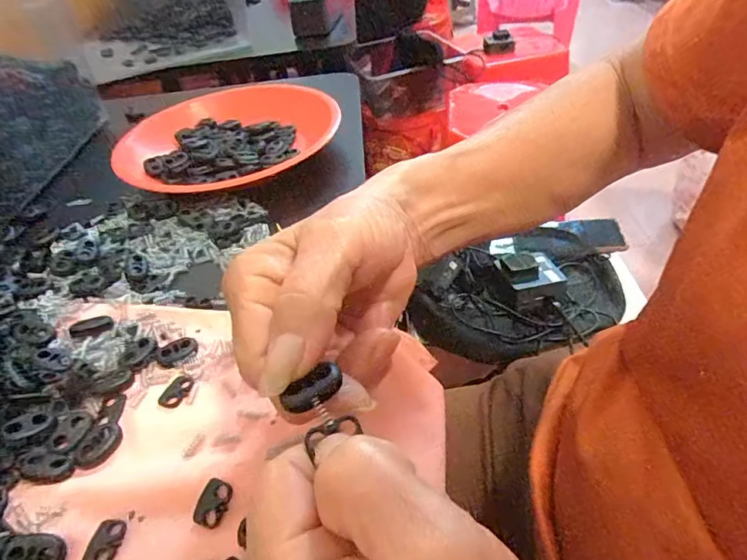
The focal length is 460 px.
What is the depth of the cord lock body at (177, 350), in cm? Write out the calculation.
Opposite edges: (156, 361), (197, 342)
Physical size ≈ 2.5 cm
Apparent size = sqrt((197 - 156)^2 + (361 - 342)^2) = 45 px
Depth = focal length * physical size / apparent size = 460 * 2.5 / 45 = 25.6 cm
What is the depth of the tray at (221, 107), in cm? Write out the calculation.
Opposite edges: (110, 167), (340, 110)
Physical size ≈ 21.1 cm
Apparent size = sqrt((340 - 110)^2 + (167 - 110)^2) = 237 px
Depth = focal length * physical size / apparent size = 460 * 21.1 / 237 = 41.0 cm
